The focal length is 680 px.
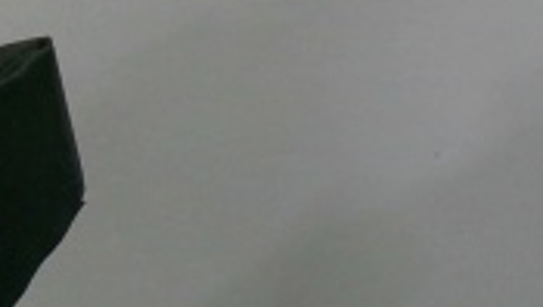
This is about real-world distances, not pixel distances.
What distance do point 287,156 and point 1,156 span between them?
0.082 meters

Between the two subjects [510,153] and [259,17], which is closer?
[510,153]

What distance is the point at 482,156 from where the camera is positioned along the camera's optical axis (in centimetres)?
14.9

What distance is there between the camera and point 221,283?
143mm

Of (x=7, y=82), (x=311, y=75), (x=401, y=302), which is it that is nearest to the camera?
(x=7, y=82)

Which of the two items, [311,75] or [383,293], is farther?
[311,75]

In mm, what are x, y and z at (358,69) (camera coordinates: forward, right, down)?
(161, 21, -20)

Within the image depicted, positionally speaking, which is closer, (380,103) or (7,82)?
(7,82)

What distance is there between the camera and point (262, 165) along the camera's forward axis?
15.3 cm

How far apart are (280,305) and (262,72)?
0.056 meters

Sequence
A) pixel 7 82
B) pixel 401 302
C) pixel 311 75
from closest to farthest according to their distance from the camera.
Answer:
pixel 7 82
pixel 401 302
pixel 311 75

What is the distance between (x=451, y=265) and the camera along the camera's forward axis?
14.0 cm

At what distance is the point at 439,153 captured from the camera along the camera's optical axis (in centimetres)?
15.1

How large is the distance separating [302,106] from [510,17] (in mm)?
59

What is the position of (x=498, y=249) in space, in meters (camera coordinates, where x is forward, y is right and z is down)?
(0.140, 0.049, 0.021)

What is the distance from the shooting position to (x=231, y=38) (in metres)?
0.168

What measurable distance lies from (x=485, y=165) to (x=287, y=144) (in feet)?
0.149

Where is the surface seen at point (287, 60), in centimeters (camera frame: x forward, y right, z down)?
(16.4, 0.4, -2.3)

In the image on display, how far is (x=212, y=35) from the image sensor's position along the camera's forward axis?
0.169 meters

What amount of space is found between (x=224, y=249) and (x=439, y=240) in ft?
0.150

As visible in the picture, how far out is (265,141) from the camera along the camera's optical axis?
0.156 meters

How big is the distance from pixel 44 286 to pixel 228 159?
45 millimetres

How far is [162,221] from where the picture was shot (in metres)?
0.150
